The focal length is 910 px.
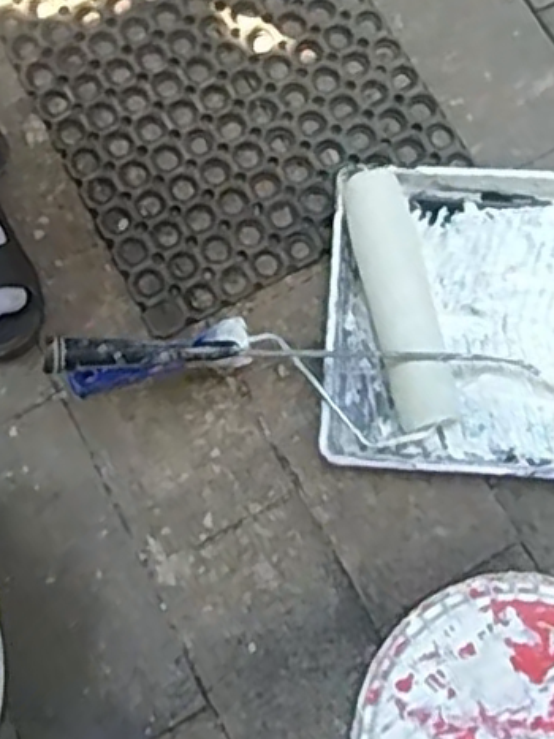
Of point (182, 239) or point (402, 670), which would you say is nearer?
point (402, 670)

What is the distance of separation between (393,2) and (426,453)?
0.477 metres

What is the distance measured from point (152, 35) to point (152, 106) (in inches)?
3.19

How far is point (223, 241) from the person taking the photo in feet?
2.870

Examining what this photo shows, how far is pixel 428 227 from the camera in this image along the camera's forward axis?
33.84 inches

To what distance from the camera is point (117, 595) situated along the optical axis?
82.1 centimetres

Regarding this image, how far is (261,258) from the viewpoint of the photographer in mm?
873

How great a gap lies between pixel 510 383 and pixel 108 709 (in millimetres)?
450

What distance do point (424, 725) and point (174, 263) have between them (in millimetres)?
462

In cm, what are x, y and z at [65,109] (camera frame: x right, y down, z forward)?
(-21.3, -26.2, 90.3)

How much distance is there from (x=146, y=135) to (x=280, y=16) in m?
0.191

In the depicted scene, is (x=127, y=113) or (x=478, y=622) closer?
(x=478, y=622)

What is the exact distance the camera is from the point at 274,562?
2.712 ft

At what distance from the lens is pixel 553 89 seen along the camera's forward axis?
920 millimetres

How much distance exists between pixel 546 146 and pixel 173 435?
46.7cm

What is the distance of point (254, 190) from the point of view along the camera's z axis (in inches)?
34.77

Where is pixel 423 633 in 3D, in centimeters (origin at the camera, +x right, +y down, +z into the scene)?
(12.6, 22.5, 80.1)

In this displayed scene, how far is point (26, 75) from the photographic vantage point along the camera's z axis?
90.8 centimetres

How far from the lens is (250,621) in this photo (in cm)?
81.8

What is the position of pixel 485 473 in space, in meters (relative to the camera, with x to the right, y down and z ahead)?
(0.183, 0.090, 0.807)
